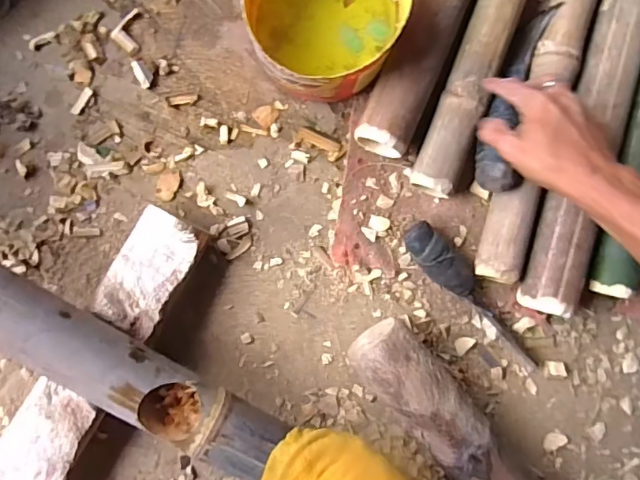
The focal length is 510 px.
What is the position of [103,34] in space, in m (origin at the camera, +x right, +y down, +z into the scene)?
(-0.223, -0.213, 0.516)

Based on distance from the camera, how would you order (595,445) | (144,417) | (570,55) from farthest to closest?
(595,445), (570,55), (144,417)

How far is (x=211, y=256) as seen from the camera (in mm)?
536

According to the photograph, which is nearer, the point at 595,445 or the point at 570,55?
the point at 570,55

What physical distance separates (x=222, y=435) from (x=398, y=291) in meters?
0.226

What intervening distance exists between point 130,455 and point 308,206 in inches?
12.09

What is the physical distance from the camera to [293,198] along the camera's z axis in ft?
1.783

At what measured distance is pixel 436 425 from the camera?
1.611ft

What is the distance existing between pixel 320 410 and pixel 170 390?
157 mm

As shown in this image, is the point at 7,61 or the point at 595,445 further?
the point at 595,445

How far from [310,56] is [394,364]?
0.319 m

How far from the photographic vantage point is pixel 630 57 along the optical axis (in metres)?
0.503

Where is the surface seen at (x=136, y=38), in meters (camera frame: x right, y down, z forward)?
(-0.191, -0.210, 0.519)

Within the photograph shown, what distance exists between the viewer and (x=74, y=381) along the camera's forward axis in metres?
0.430

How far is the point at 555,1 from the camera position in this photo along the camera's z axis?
52.4 centimetres

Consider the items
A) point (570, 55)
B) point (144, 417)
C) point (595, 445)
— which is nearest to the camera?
point (144, 417)

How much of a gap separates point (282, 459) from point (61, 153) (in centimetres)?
36.3

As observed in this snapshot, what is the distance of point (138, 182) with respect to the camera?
20.78 inches

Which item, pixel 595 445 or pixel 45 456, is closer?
pixel 45 456

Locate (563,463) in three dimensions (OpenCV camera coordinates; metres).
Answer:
(0.260, 0.237, 0.564)

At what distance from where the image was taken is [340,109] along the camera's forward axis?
0.544 meters

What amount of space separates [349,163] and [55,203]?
0.301m

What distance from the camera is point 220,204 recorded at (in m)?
0.537
